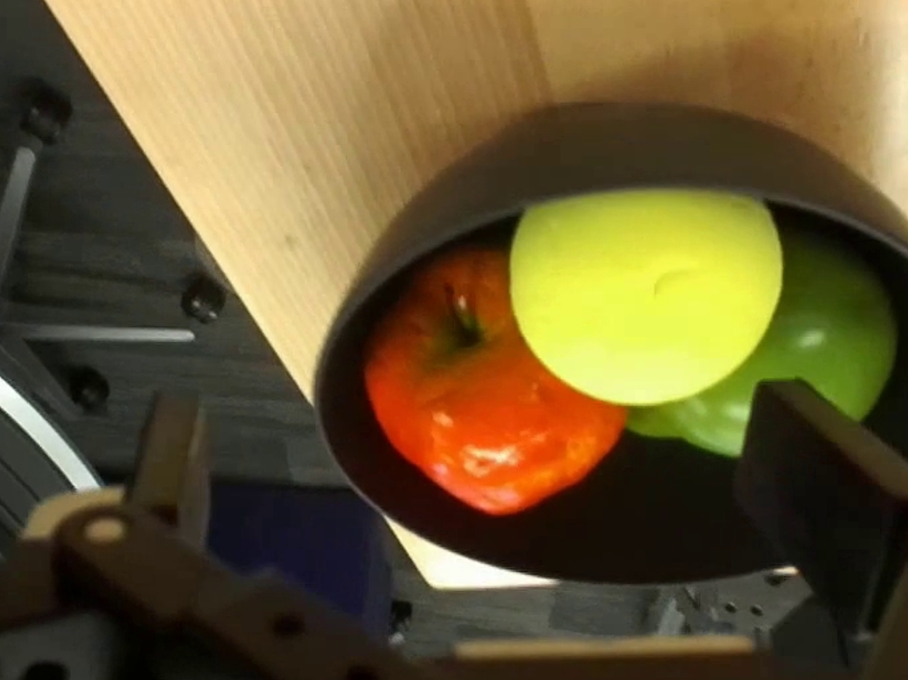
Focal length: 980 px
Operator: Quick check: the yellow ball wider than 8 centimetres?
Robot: No
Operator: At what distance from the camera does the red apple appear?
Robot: About 26 centimetres from the camera.
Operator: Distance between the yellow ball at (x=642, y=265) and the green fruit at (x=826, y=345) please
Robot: I get 6 centimetres.
